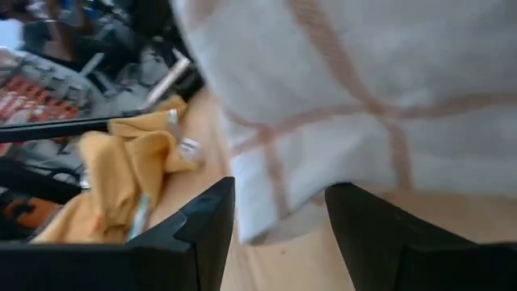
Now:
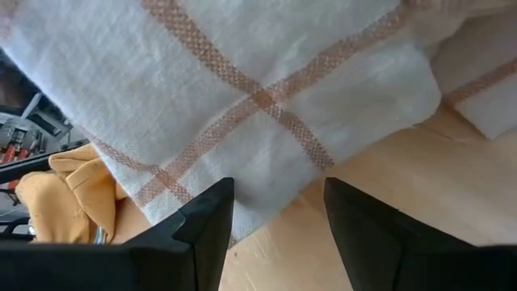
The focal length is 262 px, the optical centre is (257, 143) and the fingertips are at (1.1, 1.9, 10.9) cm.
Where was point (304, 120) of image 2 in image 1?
[406, 136]
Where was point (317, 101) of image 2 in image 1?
[427, 129]
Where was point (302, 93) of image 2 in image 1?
[416, 119]
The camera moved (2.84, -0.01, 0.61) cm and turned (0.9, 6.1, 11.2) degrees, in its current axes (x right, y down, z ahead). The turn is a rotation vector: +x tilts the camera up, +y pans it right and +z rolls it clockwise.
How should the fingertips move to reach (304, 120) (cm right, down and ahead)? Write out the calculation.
In image 1: (406, 136)
Lens distortion: small
Without the rotation = (406, 136) rotated by (-0.9, -6.1, -11.2) degrees = (368, 116)
Parallax in x = 368 - 304 = 64 px
Pixels from centre = 368 - 257 = 111 px
Depth = (focal length * move right - pixels from centre * move ahead) / parallax = (262 * 2.84 - 111 * 0.61) / 64 = (744.08 - 67.71) / 64 = 676.37 / 64 = 10.6 cm
Right of the camera = (x - centre x) * depth / focal length = (304 - 257) * 10.6 / 262 = 1.9 cm
Down from the camera = (y - centre y) * depth / focal length = (120 - 143) * 10.6 / 262 = -0.9 cm
From the fingertips = (right, down, depth) - fingertips = (1.9, -0.9, 10.6) - (1.1, 1.9, 10.9) = (0.8, -2.8, -0.3) cm
If I closed now, would that point be between the fingertips? no
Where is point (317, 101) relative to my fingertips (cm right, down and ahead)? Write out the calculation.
In image 1: (427, 129)
Lens distortion: small
Without the rotation = (427, 129) rotated by (-0.9, -6.1, -11.2) degrees = (385, 106)
Parallax in x = 385 - 317 = 68 px
Pixels from centre = 385 - 257 = 128 px
Depth = (focal length * move right - pixels from centre * move ahead) / parallax = (262 * 2.84 - 128 * 0.61) / 68 = (744.08 - 78.08) / 68 = 666 / 68 = 9.8 cm
Right of the camera = (x - centre x) * depth / focal length = (317 - 257) * 9.8 / 262 = 2.2 cm
Down from the camera = (y - centre y) * depth / focal length = (101 - 143) * 9.8 / 262 = -1.6 cm
From the fingertips = (right, down, depth) - fingertips = (2.2, -1.6, 9.8) - (1.1, 1.9, 10.9) = (1.1, -3.5, -1.1) cm
If I closed now, would that point be between the fingertips? no
